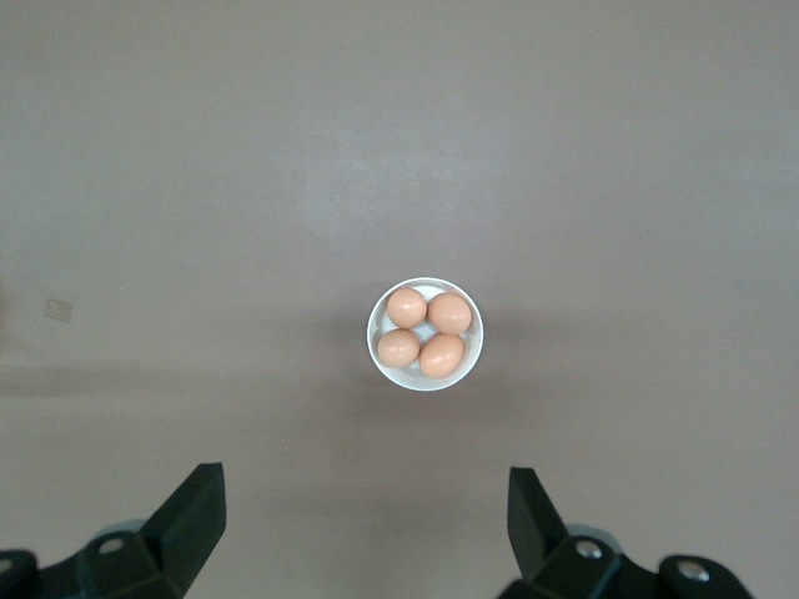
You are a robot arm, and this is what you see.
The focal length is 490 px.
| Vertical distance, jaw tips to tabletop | 38.0 cm |
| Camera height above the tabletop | 53.4 cm |
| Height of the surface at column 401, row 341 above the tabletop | 4.7 cm |
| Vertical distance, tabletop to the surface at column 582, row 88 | 0.0 cm |
